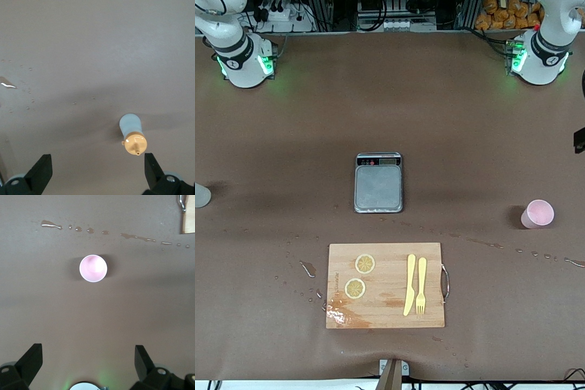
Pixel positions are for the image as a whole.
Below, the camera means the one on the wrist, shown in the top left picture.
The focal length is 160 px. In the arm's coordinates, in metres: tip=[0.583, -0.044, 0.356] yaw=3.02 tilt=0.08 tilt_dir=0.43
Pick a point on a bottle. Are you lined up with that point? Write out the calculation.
Bottle: pixel (132, 136)
Spot straight below the gripper: (112, 99)
Offset right in the picture ≈ 0.055 m
Offset up in the picture ≈ -0.064 m
Picture right, in the arm's axes = (cos(yaw), sin(yaw)) = (cos(3.02), sin(3.02)) = (-0.993, 0.121)
Picture up, in the arm's axes = (-sin(yaw), cos(yaw)) = (-0.121, -0.993)
Move = offset right × picture right + offset up × picture up = 0.055 × (-0.993, 0.121) + (-0.064) × (-0.121, -0.993) = (-0.047, 0.070) m
New position = tip + move = (0.583, -0.044) + (-0.047, 0.070) = (0.536, 0.026) m
Distance to move = √((-0.047)² + 0.070²) = 0.084 m
Lined up (within 0.02 m)? 0.084 ≥ 0.02, so no
